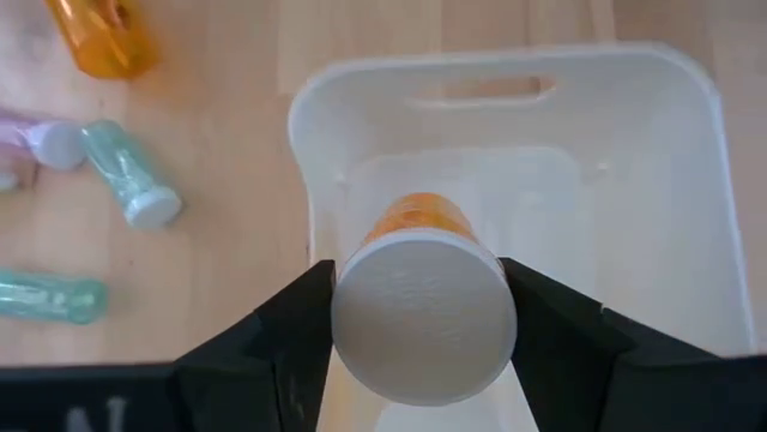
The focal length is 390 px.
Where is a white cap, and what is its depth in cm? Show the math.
Pixel: (424, 312)
Edges: (332, 316), (515, 316)
Span in pixels = 515 - 332 = 183 px
Real span ~ 4.1 cm
Distance from the camera = focal length * real span / span in pixels = 390 * 4.1 / 183 = 8.7 cm
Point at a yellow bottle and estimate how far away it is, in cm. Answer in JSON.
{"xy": [110, 42], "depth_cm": 21.4}
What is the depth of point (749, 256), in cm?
19.4
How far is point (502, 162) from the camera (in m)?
0.207
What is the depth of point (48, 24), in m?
0.246
